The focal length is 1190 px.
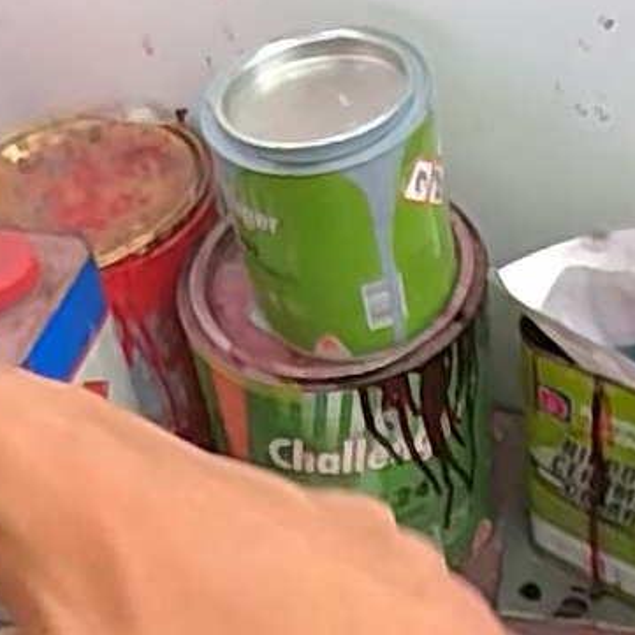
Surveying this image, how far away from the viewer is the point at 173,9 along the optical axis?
0.73 meters

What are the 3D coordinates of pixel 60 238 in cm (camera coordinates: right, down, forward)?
(-13.3, -4.2, 61.8)

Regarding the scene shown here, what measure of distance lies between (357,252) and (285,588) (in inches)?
12.92

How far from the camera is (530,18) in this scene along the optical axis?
2.017 feet

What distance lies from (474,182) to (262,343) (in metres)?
0.17

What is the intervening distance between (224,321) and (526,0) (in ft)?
0.77

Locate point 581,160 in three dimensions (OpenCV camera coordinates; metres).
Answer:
(0.146, -0.087, 0.652)

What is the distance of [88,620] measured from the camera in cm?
23.6

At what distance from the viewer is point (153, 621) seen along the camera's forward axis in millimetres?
235

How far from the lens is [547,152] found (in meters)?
0.66

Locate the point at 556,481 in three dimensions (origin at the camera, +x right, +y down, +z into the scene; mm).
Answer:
(133, 89, 675)

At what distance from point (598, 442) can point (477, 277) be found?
105 mm

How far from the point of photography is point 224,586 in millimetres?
241

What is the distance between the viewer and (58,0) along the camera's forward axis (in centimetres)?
77.6

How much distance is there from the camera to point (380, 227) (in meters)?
0.55

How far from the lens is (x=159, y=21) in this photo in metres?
0.74

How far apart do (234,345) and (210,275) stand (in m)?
0.07

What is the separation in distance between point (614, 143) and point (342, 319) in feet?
0.58
